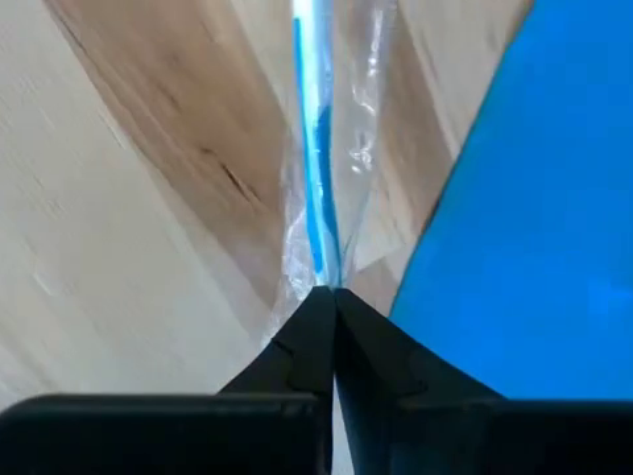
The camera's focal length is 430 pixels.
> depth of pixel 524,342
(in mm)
168 mm
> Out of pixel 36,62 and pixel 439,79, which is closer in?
pixel 36,62
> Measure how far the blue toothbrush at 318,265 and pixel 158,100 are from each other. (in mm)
68 mm
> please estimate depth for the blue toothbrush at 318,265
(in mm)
138 mm
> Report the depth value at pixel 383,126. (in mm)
132 mm
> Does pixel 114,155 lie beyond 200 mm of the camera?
no
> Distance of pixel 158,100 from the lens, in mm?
118 mm
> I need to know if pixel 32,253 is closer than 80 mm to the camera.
no
